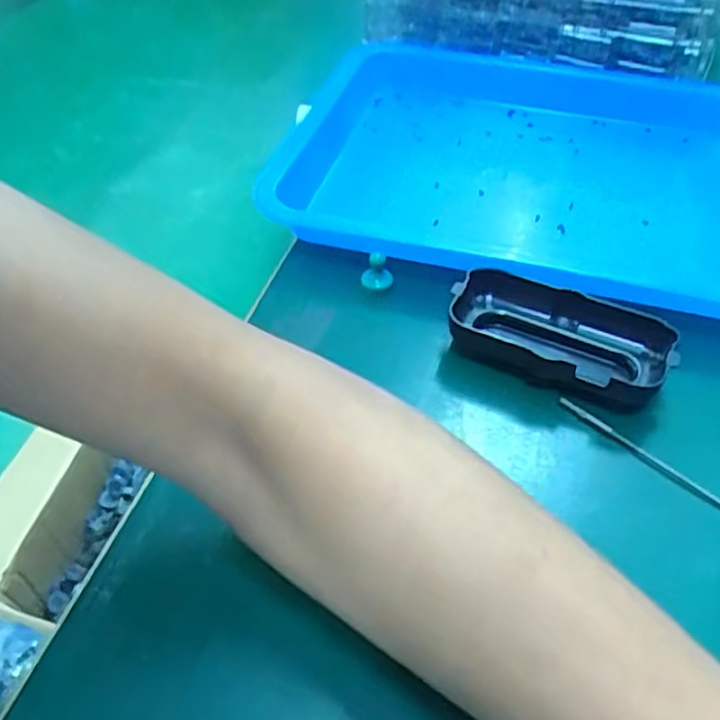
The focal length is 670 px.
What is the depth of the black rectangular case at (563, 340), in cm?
35.0
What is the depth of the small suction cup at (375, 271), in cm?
38.9
